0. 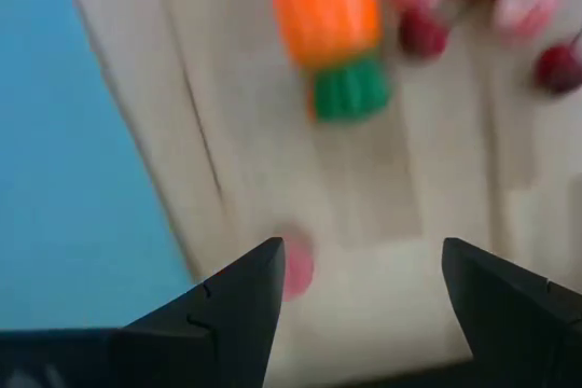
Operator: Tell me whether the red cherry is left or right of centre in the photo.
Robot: right
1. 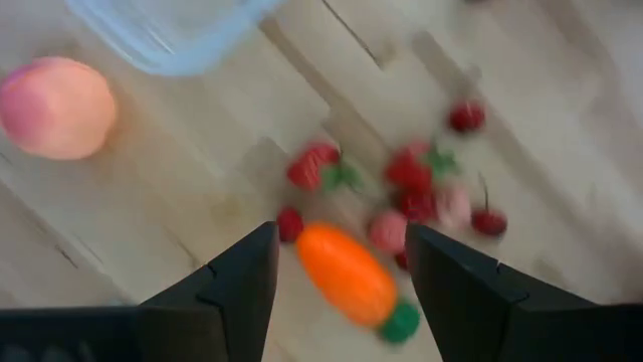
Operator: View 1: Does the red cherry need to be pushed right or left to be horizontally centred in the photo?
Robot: left
